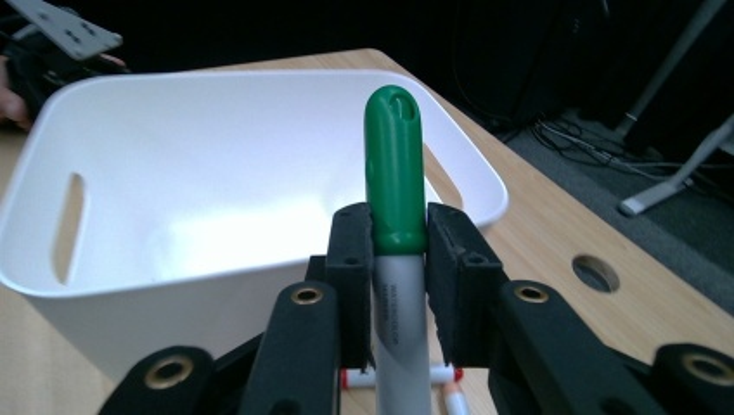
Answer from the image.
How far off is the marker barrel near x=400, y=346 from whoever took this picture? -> approx. 9.4 cm
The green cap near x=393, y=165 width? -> approx. 1.6 cm
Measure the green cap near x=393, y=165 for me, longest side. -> approx. 4.8 cm
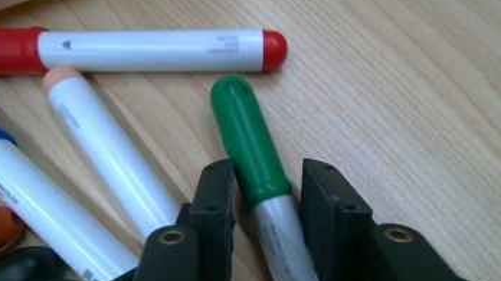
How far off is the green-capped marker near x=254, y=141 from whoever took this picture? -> approx. 9.0 cm
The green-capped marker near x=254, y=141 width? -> approx. 1.4 cm
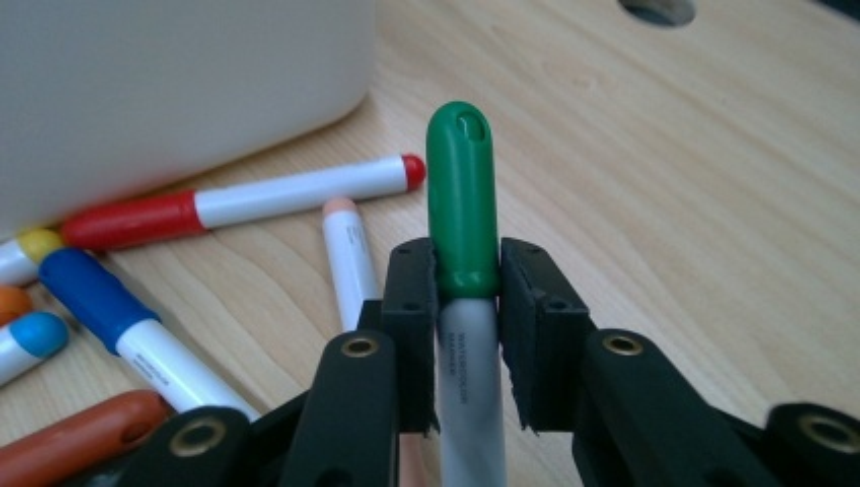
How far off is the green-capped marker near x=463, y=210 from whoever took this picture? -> approx. 10.0 cm
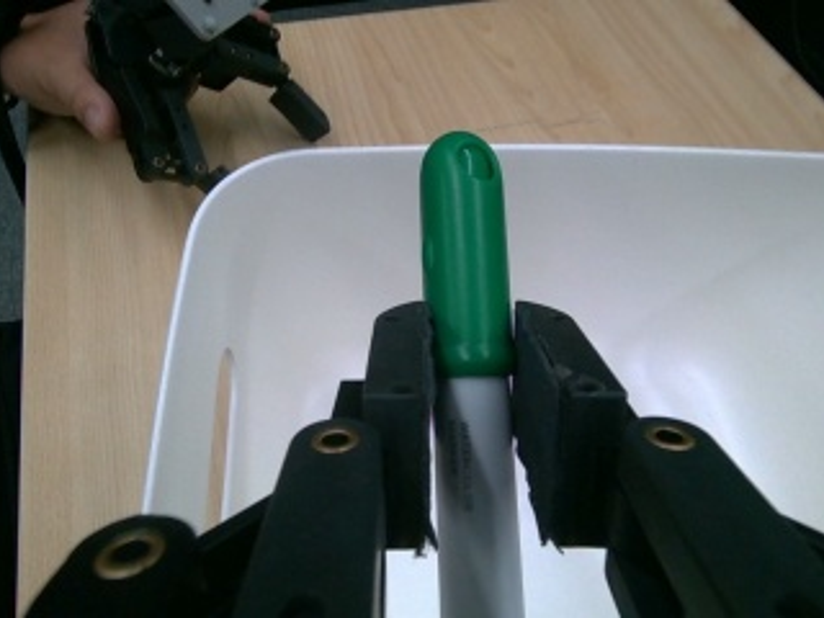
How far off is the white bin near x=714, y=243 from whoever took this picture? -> approx. 23.9 cm
